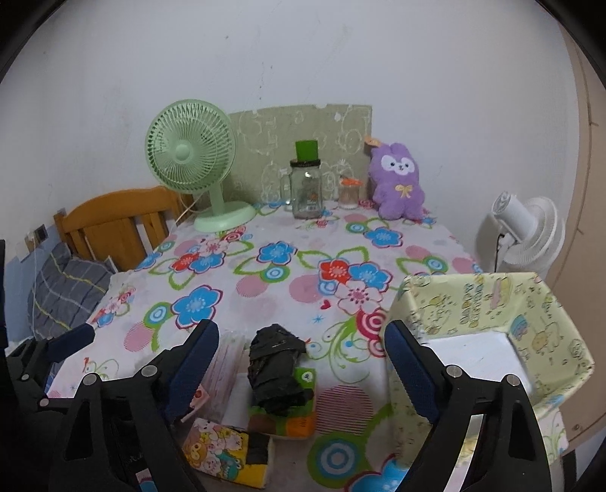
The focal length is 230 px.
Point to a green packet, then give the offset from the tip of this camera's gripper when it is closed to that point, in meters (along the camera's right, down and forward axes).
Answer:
(299, 411), offset (-0.002, 0.091, 0.037)

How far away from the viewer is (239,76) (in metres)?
0.479

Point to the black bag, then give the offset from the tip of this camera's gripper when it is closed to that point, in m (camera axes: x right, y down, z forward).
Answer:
(278, 367), offset (-0.020, 0.054, 0.051)

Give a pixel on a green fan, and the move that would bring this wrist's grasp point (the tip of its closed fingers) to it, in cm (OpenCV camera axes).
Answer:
(193,159), offset (-21.8, -23.8, 27.5)

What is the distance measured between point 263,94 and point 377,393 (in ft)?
2.244

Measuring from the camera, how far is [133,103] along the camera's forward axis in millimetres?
494

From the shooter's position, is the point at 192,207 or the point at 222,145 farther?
the point at 192,207

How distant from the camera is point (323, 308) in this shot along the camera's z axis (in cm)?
30.6

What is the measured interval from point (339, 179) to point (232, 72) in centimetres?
44.5

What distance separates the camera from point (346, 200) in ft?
1.932

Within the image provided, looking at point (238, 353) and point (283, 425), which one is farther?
point (238, 353)

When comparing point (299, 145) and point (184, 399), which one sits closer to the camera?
point (184, 399)

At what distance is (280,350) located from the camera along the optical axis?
0.192 m

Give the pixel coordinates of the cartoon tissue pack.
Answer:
(224, 450)

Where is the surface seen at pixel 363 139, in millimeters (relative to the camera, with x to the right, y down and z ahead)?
(171, -329, 564)

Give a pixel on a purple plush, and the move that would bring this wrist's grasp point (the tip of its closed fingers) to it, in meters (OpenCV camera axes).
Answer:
[398,181], offset (0.231, -0.222, 0.373)

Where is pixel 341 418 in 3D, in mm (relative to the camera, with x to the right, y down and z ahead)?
(37, 148, 178)

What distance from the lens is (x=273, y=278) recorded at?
1.208 feet

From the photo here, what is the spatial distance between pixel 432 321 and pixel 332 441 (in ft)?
0.501

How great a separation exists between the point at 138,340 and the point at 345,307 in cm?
30.0

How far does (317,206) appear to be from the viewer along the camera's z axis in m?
0.535

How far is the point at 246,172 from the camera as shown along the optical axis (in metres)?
0.638

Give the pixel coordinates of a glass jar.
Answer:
[306,189]
